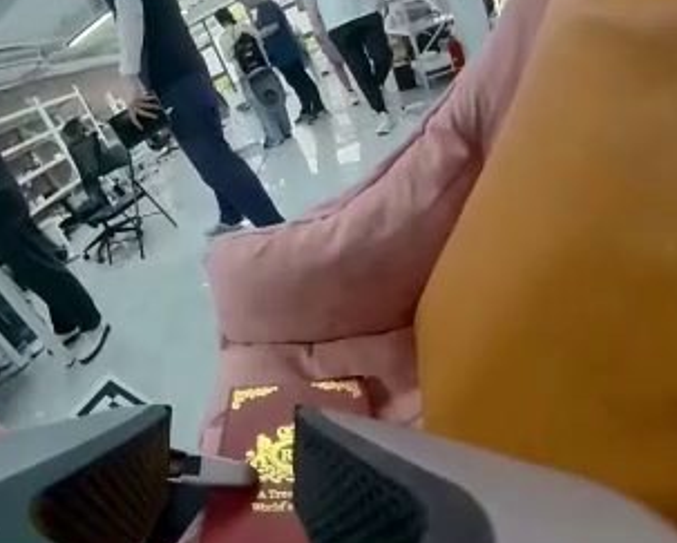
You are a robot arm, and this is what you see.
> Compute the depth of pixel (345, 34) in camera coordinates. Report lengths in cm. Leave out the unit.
233.0
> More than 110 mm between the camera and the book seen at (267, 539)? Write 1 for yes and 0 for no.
1
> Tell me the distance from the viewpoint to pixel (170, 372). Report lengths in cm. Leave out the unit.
118.2
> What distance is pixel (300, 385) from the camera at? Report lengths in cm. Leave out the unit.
41.4
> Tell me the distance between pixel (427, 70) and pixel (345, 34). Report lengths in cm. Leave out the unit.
121.8
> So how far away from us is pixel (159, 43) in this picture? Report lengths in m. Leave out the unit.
1.046
